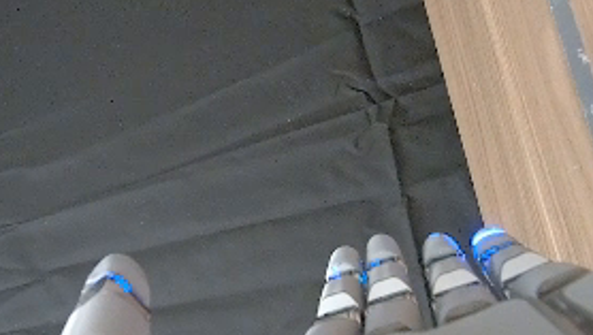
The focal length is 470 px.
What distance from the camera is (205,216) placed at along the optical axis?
674 millimetres

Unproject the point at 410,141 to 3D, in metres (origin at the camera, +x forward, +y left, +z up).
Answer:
(0.610, -0.140, 0.027)

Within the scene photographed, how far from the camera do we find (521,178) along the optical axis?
0.350 meters

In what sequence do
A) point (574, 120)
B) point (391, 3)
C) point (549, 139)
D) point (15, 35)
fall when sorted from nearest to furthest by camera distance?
1. point (574, 120)
2. point (549, 139)
3. point (391, 3)
4. point (15, 35)

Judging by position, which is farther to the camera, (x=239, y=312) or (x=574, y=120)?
(x=239, y=312)

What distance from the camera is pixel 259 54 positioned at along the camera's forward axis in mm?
696

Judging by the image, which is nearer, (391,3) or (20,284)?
(391,3)

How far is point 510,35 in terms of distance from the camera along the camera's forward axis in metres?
0.318

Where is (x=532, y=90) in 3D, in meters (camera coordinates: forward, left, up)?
(0.300, -0.140, 0.041)

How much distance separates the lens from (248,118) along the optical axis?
0.682m

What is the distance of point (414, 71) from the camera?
625 millimetres

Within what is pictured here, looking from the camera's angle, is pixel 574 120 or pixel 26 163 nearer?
pixel 574 120

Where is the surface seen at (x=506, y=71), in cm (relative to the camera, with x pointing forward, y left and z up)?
(33.7, -14.0, 5.8)

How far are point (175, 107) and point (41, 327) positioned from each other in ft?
1.251

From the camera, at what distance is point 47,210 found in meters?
0.744

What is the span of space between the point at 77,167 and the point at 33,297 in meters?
0.205

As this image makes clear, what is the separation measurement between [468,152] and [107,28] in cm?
60.7

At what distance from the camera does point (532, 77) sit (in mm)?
297

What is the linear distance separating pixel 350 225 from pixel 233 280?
17.8 centimetres

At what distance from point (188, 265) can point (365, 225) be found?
0.259 metres

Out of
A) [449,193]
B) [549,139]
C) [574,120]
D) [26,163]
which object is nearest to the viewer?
[574,120]

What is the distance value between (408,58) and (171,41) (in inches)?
14.25

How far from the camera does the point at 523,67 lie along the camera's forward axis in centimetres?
30.9
